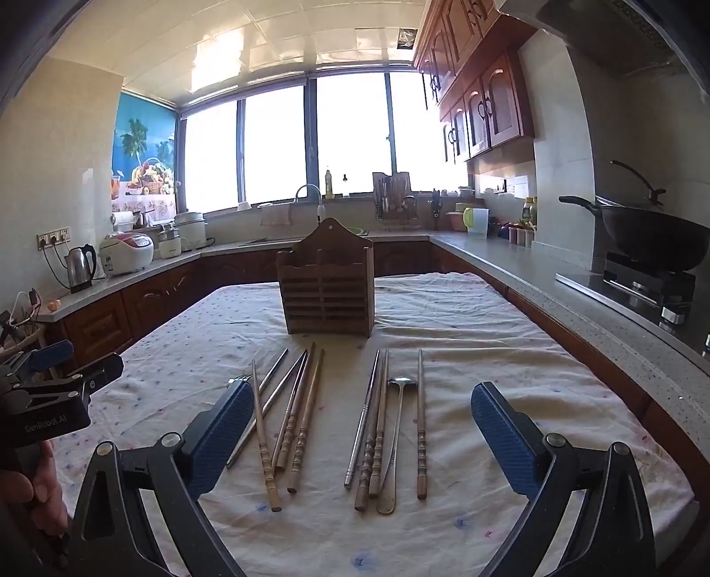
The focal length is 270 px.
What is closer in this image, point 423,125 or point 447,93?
point 447,93

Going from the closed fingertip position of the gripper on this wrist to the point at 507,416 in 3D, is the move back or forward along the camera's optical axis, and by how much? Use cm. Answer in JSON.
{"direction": "back", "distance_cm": 5.1}

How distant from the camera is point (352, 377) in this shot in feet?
1.07

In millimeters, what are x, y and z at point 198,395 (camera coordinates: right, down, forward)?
(-200, 112, 282)

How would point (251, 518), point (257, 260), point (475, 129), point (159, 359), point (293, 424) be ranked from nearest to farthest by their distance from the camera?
point (251, 518) → point (293, 424) → point (159, 359) → point (475, 129) → point (257, 260)

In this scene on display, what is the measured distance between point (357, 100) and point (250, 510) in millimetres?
2520

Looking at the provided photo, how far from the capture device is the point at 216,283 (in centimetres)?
159.4

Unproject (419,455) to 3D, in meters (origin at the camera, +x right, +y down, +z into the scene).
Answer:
(0.049, 0.125, 0.199)

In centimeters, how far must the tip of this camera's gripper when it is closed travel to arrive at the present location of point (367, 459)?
11.4

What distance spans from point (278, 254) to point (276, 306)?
0.659 feet

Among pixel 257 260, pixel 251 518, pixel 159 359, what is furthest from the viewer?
pixel 257 260

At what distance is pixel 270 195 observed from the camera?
2125 mm

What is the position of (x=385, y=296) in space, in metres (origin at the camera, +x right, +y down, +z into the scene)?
(0.056, -0.018, 0.610)

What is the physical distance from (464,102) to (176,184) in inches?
98.07

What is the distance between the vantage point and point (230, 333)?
45.9cm

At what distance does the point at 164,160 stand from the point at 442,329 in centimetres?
267.8

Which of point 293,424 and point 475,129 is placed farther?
point 475,129

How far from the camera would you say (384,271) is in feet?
5.02

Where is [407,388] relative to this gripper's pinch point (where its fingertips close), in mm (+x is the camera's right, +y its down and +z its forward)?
(51, 58, 168)

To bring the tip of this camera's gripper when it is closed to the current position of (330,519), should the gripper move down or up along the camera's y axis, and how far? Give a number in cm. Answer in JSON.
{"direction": "down", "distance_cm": 11.3}

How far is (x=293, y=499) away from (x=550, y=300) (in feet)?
1.55

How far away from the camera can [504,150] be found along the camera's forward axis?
102.5 cm

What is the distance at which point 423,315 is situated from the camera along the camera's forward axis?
0.50 meters

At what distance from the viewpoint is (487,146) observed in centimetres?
105.3

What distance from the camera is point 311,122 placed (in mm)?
1895

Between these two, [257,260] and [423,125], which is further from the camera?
[423,125]

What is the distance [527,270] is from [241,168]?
233.2 cm
